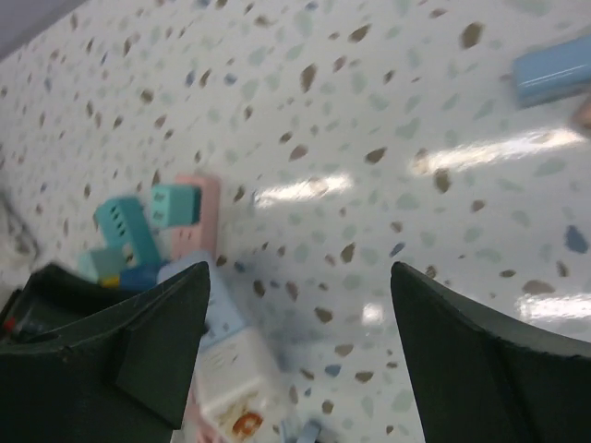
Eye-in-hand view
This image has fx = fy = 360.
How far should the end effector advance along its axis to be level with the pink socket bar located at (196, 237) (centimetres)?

About 15.8 centimetres along the axis.

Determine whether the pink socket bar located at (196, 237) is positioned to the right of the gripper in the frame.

nope

